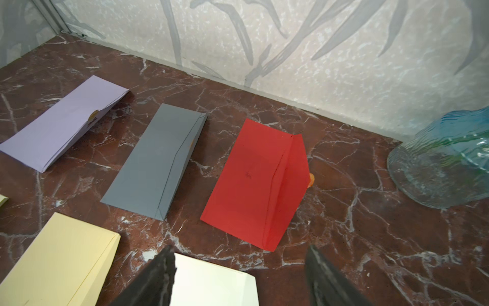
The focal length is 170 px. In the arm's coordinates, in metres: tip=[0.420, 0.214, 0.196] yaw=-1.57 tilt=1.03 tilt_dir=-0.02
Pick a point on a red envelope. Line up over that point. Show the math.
Red envelope: at (255, 199)
Spot straight below the gripper: (234, 264)
Offset right in the image: about 0.034 m
Offset up in the image: about 0.092 m
Image right, in the arm's axes = (cos(yaw), sin(yaw)) = (cos(-1.57), sin(-1.57)) = (0.001, -1.000)
Image up, in the arm's axes = (-sin(yaw), cos(yaw)) = (1.000, 0.001)
Move = offset right * image right + offset up * image up = 0.034 * (0.001, -1.000) + 0.092 * (1.000, 0.001) = (0.092, -0.034) m
Goal = tip + move = (0.420, 0.214) + (0.092, -0.034) = (0.512, 0.180) m
Distance to move = sqrt(0.092^2 + (-0.034)^2) = 0.098 m
Lined up already (within 0.02 m)? 0.098 >= 0.02, so no
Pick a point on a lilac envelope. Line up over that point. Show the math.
Lilac envelope: at (44, 139)
Spot straight below the gripper: (234, 264)
Offset right in the image: about -0.367 m
Offset up in the image: about 0.187 m
Image right, in the arm's axes = (cos(yaw), sin(yaw)) = (cos(-1.57), sin(-1.57)) = (0.001, -1.000)
Image up, in the arm's axes = (-sin(yaw), cos(yaw)) = (1.000, 0.001)
Move = offset right * image right + offset up * image up = -0.367 * (0.001, -1.000) + 0.187 * (1.000, 0.001) = (0.187, 0.367) m
Goal = tip + move = (0.420, 0.214) + (0.187, 0.367) = (0.607, 0.581) m
Distance to move = sqrt(0.187^2 + 0.367^2) = 0.412 m
Lined up already (within 0.02 m)? 0.412 >= 0.02, so no
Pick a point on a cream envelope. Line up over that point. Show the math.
Cream envelope: at (58, 274)
Spot straight below the gripper: (234, 264)
Offset right in the image: about -0.240 m
Offset up in the image: about -0.014 m
Image right, in the arm's axes = (cos(yaw), sin(yaw)) = (cos(-1.57), sin(-1.57)) = (0.001, -1.000)
Image up, in the arm's axes = (-sin(yaw), cos(yaw)) = (1.000, 0.001)
Move = offset right * image right + offset up * image up = -0.240 * (0.001, -1.000) + (-0.014) * (1.000, 0.001) = (-0.014, 0.240) m
Goal = tip + move = (0.420, 0.214) + (-0.014, 0.240) = (0.406, 0.454) m
Distance to move = sqrt((-0.014)^2 + 0.240^2) = 0.240 m
Lined up already (within 0.02 m)? 0.240 >= 0.02, so no
